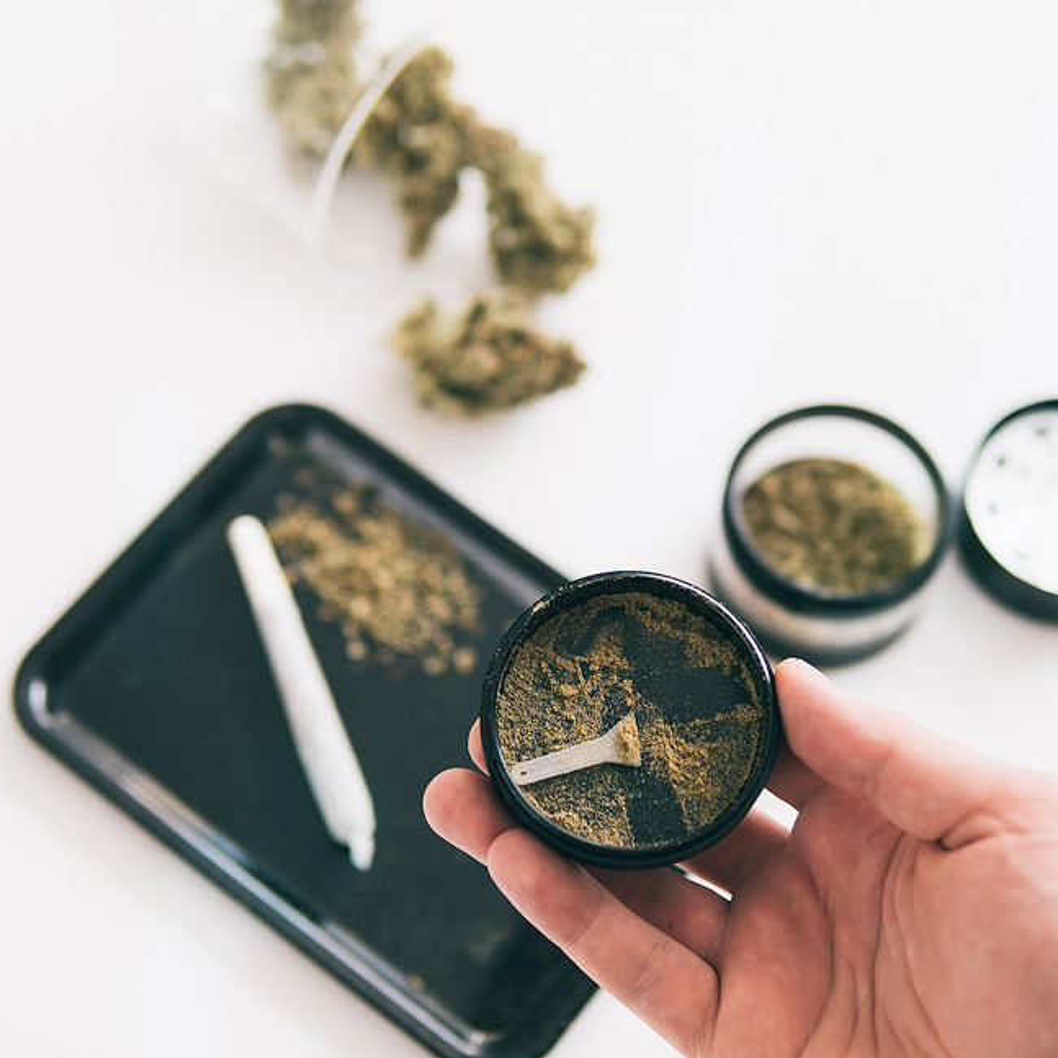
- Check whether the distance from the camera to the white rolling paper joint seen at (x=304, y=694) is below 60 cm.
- yep
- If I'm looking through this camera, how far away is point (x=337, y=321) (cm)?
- approx. 44.1 cm
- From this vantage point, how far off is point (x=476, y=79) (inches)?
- approx. 18.0 in
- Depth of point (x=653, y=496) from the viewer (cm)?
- approx. 42.8 cm
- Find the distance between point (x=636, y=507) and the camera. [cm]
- approx. 42.7 cm
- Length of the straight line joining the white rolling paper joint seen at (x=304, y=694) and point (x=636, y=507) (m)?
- approx. 0.107 m
